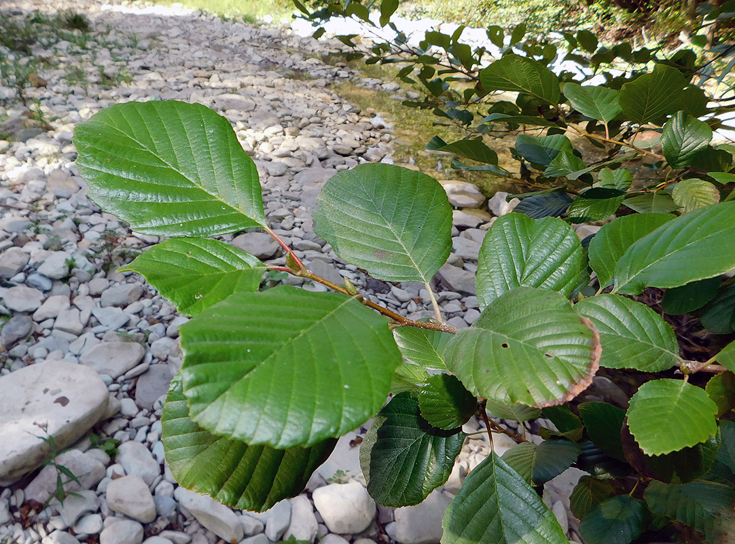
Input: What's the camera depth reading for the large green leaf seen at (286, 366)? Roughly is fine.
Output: 23 cm
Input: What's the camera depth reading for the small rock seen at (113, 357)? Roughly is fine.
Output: 91 cm
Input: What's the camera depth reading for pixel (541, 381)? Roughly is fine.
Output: 24 cm
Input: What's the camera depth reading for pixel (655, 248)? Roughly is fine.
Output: 29 cm
